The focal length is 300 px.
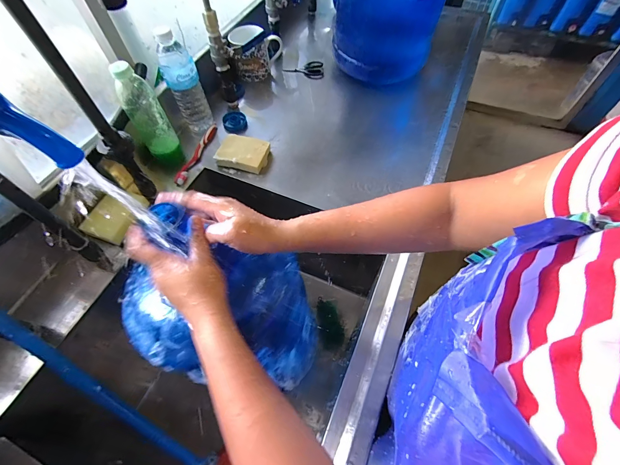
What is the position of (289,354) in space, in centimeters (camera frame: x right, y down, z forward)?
(-3.6, 21.3, 52.6)

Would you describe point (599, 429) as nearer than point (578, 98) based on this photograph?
Yes

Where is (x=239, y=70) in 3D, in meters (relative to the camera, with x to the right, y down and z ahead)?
(-0.179, -0.409, 0.759)

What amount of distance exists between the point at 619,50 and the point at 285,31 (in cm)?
169.8

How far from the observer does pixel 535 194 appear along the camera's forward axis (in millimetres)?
249

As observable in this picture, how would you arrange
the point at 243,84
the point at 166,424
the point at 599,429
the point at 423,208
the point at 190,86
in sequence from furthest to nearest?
the point at 243,84 > the point at 166,424 > the point at 190,86 > the point at 423,208 > the point at 599,429

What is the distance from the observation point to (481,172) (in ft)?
5.75

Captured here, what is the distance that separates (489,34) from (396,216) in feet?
8.39

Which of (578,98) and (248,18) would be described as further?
(578,98)

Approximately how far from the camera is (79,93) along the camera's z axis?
0.40m

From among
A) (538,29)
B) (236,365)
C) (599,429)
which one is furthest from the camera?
(538,29)

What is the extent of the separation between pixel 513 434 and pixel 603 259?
0.11m

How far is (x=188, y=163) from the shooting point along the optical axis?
664 mm

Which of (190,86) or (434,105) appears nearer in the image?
(190,86)

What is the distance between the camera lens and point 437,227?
1.138 feet

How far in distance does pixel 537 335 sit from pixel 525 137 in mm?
2042

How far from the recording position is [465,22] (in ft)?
2.96

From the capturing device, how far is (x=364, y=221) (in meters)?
0.35

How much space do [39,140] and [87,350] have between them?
0.48 meters

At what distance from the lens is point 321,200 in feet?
1.96

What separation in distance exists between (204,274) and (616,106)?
216.9 centimetres

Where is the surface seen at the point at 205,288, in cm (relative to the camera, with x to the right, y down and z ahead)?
(-11.5, 6.1, 32.8)

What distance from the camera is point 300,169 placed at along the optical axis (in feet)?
2.05
